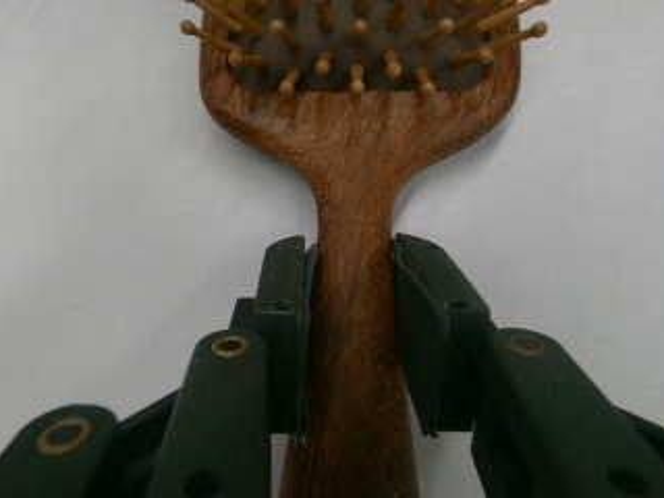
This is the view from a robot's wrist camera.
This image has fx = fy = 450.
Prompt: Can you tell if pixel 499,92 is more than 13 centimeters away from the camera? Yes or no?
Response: no

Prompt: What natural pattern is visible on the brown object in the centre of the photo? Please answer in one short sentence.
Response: The brown object displays a streaked wood grain.

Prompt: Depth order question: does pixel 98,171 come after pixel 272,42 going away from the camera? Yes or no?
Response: yes

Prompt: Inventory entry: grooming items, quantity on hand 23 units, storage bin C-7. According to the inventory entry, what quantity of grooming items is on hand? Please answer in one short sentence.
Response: The quantity on hand is 23 units.

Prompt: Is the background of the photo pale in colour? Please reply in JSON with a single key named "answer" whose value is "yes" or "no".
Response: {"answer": "yes"}

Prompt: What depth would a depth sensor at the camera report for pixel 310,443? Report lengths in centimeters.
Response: ~8 centimeters

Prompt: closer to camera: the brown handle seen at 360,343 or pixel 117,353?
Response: the brown handle seen at 360,343

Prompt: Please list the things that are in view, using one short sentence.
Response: A wooden paddle hairbrush, two dark gripper fingers and a pale surface are in view.

